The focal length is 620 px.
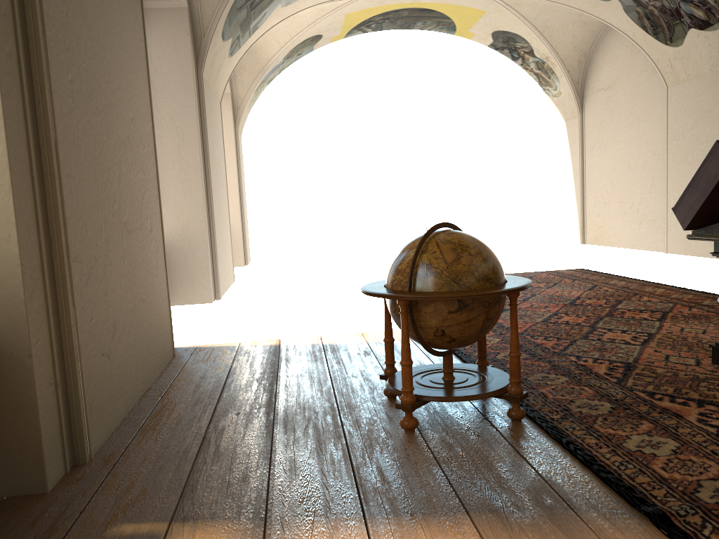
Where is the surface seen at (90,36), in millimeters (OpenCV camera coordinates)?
(-2093, -1917, 4852)

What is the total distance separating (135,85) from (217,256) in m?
5.86

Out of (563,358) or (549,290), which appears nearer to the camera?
(563,358)

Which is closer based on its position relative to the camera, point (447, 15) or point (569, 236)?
point (447, 15)

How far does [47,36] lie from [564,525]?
4.11m

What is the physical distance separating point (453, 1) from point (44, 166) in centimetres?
1675

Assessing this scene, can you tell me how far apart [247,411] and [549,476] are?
247 centimetres

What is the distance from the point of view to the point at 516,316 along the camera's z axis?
438 cm

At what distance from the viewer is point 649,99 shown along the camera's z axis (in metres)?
16.6

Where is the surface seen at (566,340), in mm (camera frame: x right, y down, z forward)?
(2259, 643, 6801)

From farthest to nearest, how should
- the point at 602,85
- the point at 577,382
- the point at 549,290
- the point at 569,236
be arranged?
1. the point at 569,236
2. the point at 602,85
3. the point at 549,290
4. the point at 577,382

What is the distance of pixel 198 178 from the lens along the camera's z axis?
36.8 ft

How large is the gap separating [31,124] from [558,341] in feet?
17.6

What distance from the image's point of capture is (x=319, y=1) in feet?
51.9

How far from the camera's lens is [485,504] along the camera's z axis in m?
3.27

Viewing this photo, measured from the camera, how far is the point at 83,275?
4.32 m

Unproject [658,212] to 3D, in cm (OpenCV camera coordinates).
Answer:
(793, -185, 1652)

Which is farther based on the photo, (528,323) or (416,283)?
(528,323)

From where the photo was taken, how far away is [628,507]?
3.16 m

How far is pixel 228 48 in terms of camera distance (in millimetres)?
13064

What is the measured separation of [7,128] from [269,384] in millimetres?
3139

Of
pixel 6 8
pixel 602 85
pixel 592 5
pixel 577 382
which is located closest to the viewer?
pixel 6 8

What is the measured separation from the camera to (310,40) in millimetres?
19147
